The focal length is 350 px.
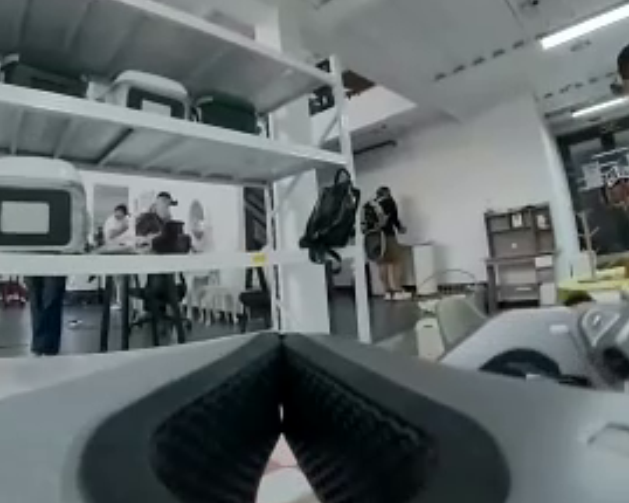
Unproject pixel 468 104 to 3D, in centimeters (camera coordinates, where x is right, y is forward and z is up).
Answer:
(236.2, 478.2, 209.9)

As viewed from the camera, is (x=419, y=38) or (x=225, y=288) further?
(x=225, y=288)

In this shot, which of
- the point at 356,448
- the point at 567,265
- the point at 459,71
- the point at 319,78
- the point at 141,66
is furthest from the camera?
the point at 567,265

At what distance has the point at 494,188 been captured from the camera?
16.160 ft

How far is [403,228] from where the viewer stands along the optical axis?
220.90 inches

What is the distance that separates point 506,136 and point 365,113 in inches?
83.90

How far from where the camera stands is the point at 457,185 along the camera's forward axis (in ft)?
16.956

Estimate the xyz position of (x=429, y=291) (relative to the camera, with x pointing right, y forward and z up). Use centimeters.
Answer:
(176.1, 550.7, -64.6)

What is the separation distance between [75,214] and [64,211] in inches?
1.33

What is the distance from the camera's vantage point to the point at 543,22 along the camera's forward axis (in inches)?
113.24

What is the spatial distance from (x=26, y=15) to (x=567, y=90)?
6536mm

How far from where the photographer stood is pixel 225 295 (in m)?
4.367

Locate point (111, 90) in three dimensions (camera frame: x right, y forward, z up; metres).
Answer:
(-0.782, 1.117, 0.591)

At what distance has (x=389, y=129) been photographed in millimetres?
5312

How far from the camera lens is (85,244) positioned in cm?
91.3

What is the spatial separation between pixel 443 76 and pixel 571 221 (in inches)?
120.12

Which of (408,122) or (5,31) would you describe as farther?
(408,122)

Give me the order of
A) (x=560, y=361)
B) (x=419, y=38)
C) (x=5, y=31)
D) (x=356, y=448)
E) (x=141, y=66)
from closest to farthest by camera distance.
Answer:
1. (x=356, y=448)
2. (x=560, y=361)
3. (x=5, y=31)
4. (x=141, y=66)
5. (x=419, y=38)

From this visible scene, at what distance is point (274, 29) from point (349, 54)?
1.101 meters

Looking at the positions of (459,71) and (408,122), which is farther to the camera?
(408,122)

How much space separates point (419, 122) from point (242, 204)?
9.856 feet

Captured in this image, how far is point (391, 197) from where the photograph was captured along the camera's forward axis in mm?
5582

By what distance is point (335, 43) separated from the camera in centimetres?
293.2
